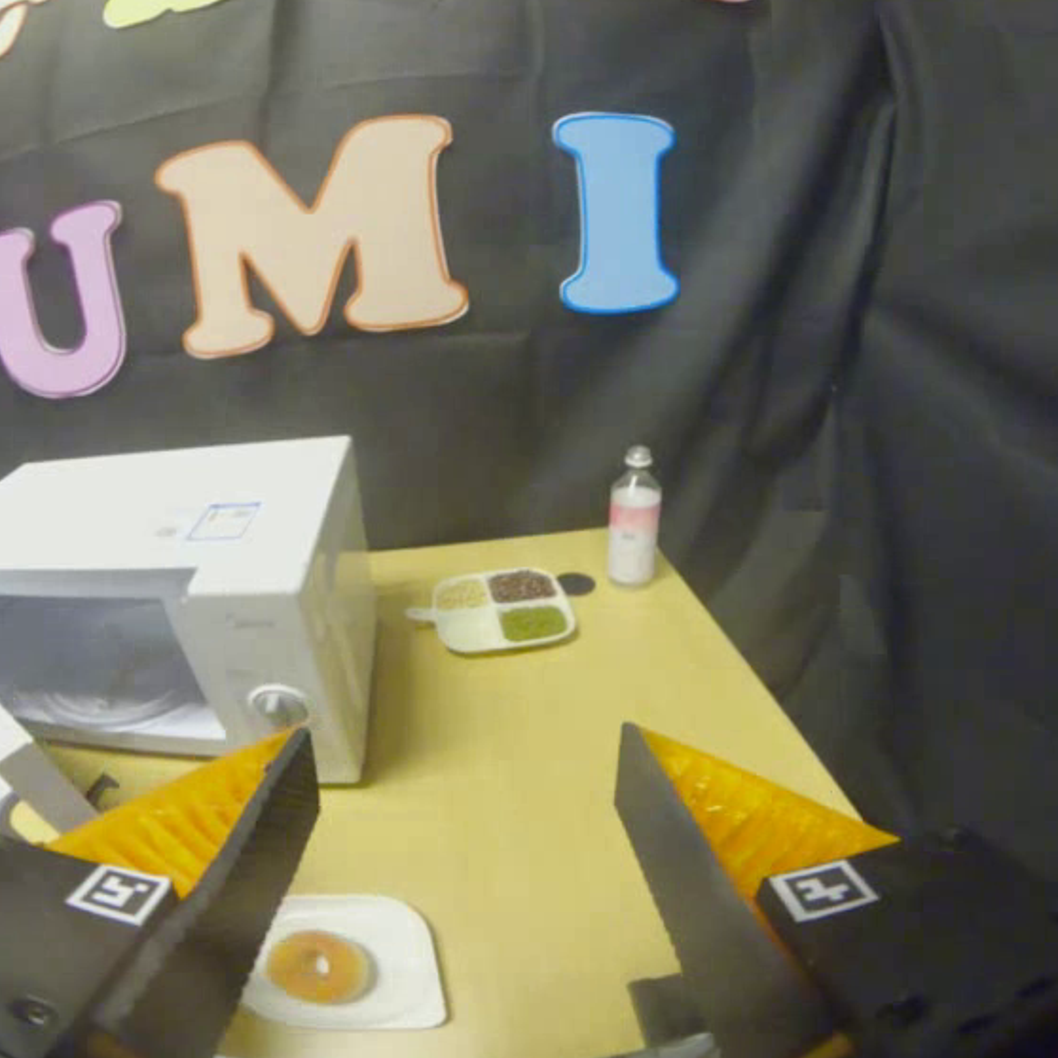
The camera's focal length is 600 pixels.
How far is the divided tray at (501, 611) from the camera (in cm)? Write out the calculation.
True size: about 16.5 cm
Edge pixels: (433, 620), (570, 602)
Apparent size = sqrt((570 - 433)^2 + (620 - 602)^2) = 138 px
Depth = focal length * true size / apparent size = 600 * 16.5 / 138 = 71.7 cm
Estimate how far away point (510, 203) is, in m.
0.681
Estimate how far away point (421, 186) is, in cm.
66.3
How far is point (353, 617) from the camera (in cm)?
53.5
